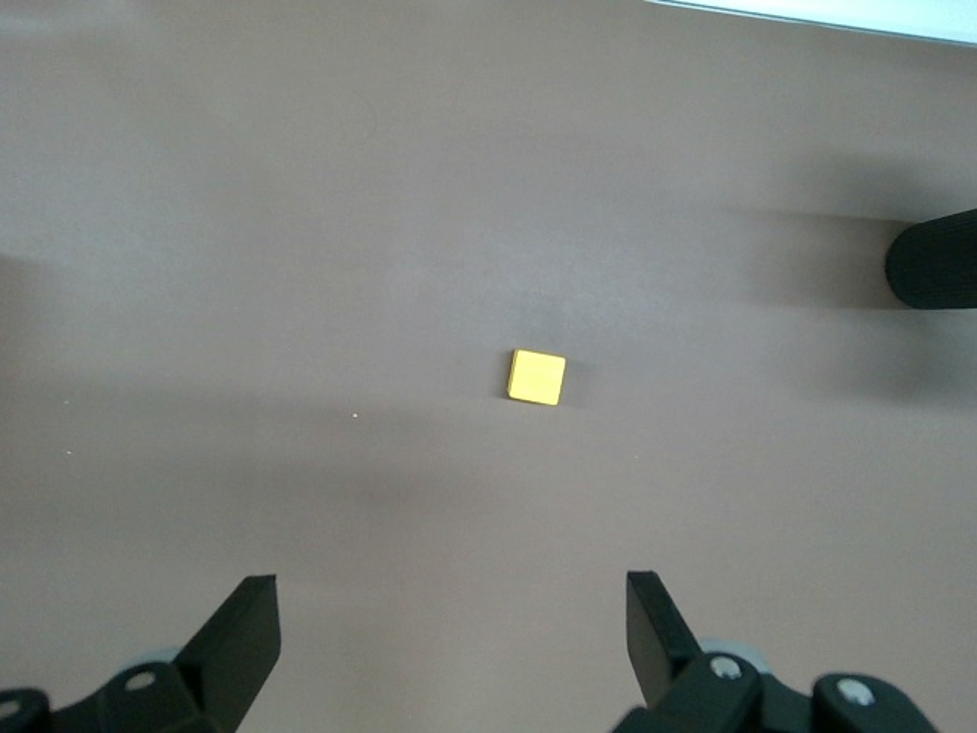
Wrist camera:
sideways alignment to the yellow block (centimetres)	6 right
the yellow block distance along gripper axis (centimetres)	44
